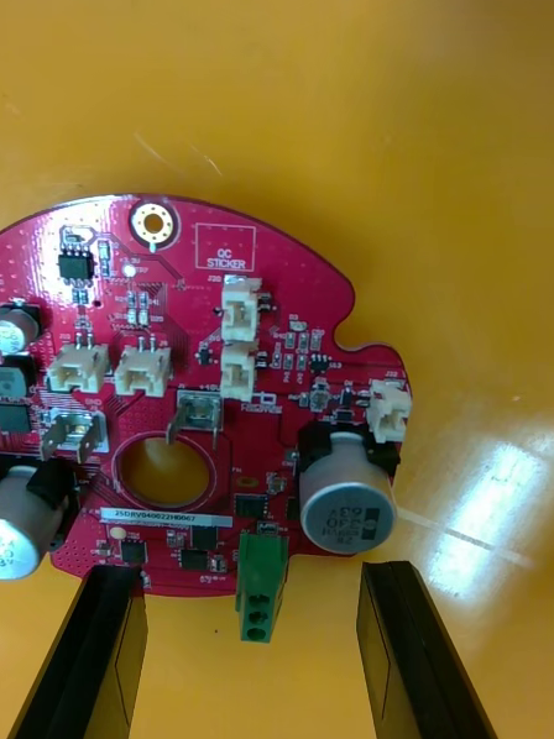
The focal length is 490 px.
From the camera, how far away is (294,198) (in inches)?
3.48

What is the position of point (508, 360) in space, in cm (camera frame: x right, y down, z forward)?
(4.6, -0.2, 9.9)

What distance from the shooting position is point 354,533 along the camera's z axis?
83 millimetres

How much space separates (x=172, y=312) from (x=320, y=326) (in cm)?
2.5

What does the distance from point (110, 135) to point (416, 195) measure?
0.057 m

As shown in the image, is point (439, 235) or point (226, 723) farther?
point (226, 723)

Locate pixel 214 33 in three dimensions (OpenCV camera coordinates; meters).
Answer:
(-0.011, -0.057, 0.079)

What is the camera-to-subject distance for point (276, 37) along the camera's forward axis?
0.261ft

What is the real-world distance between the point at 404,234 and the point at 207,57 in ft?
0.154

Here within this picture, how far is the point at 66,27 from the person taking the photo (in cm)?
7.9

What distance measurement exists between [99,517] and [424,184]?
0.308ft

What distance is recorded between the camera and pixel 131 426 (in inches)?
3.67

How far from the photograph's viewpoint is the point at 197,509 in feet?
0.340

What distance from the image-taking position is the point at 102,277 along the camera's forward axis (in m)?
0.079

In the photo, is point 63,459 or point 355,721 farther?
point 355,721

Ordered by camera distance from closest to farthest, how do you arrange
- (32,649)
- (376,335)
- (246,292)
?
(246,292), (376,335), (32,649)

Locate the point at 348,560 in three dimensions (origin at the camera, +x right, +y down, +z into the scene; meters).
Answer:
(0.016, 0.044, 0.115)

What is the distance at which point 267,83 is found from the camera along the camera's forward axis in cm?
8.2

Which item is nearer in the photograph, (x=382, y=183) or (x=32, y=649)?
(x=382, y=183)

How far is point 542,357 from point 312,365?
0.049 metres

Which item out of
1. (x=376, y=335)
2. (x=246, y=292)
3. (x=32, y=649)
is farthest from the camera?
(x=32, y=649)

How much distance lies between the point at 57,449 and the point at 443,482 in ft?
0.267

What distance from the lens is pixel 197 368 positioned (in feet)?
0.286
